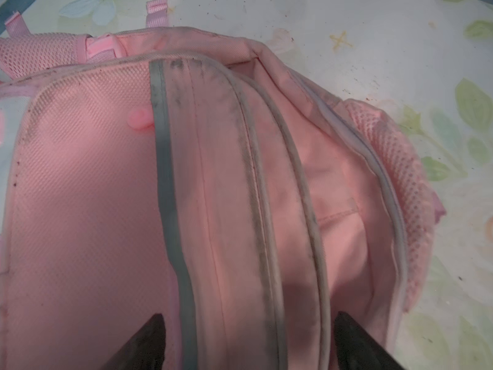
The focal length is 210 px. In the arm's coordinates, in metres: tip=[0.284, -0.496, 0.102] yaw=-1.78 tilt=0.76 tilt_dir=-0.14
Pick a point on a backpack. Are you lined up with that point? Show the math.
Backpack: at (172, 109)
Where the gripper would land, going straight down: (255, 291)
Gap right in the image: about -0.044 m
Gap up in the image: about 0.102 m
Image right, in the arm's axes = (cos(yaw), sin(yaw)) = (cos(-1.78), sin(-1.78)) = (-0.208, -0.978)
Image up, in the arm's axes = (-sin(yaw), cos(yaw)) = (0.978, -0.208)
Move = gap right * image right + gap up * image up = -0.044 * (-0.208, -0.978) + 0.102 * (0.978, -0.208) = (0.109, 0.022) m
Target = tip + move = (0.284, -0.496) + (0.109, 0.022) = (0.393, -0.474) m
Distance to move = sqrt(0.109^2 + 0.022^2) = 0.111 m
Lined up (within 0.02 m)? 0.111 >= 0.02, so no
